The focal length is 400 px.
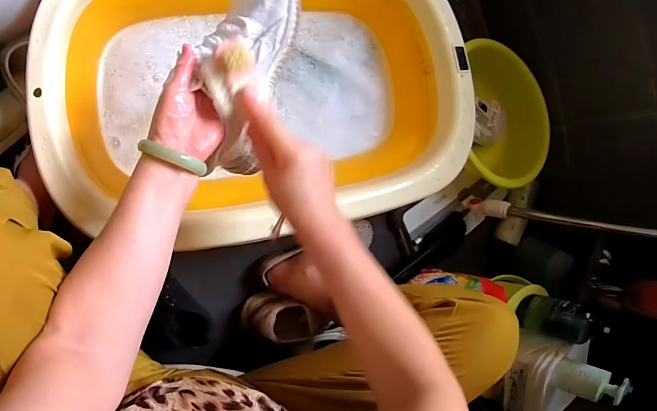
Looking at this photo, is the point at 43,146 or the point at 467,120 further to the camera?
the point at 467,120

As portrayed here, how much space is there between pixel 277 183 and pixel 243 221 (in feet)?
0.507

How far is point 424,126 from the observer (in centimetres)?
78.2

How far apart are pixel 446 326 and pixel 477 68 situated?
712mm

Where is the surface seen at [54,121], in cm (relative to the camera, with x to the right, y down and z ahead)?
(-36.5, -10.2, 43.1)

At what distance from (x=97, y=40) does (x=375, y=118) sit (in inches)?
22.22

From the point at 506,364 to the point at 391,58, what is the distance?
629 mm

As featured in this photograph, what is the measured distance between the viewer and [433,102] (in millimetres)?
772

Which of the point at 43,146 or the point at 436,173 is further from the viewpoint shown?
the point at 436,173

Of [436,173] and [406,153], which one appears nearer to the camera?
[436,173]

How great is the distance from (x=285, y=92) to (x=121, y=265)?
0.497 meters

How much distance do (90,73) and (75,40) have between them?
7.5cm

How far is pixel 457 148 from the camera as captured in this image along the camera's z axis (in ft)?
2.339

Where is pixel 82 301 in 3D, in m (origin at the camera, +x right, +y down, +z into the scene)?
(-0.196, 0.089, 0.279)

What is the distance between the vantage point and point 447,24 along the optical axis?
70.6cm

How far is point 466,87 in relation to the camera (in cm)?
72.5

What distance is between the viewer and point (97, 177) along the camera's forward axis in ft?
1.587

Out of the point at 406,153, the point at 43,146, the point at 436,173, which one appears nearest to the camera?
the point at 43,146

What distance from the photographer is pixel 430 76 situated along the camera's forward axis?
76.6 centimetres

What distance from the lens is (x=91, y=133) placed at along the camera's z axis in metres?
0.532

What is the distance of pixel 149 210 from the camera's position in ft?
1.100

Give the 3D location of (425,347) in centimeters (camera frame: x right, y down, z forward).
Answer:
(9.8, 13.9, 36.4)

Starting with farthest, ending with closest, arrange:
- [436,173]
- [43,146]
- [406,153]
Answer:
[406,153] → [436,173] → [43,146]
